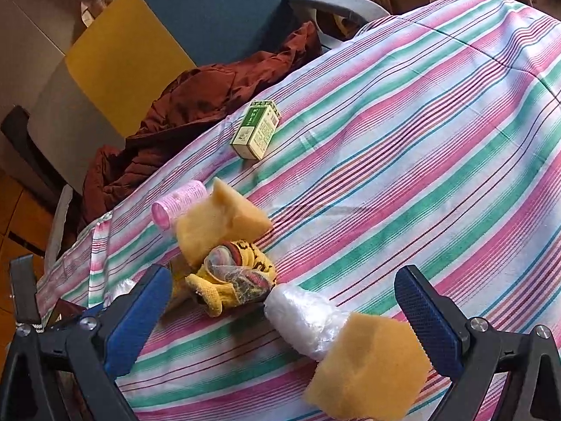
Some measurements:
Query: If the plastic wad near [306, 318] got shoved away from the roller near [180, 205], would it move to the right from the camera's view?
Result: Yes.
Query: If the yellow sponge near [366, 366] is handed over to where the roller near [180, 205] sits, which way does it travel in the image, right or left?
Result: Left.
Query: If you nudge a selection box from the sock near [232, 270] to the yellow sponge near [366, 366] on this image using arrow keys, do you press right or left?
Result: Right.
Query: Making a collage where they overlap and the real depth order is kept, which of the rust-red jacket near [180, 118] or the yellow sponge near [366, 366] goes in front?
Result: The yellow sponge.
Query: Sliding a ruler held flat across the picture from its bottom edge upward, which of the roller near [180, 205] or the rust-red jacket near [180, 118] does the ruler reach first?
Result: The roller.
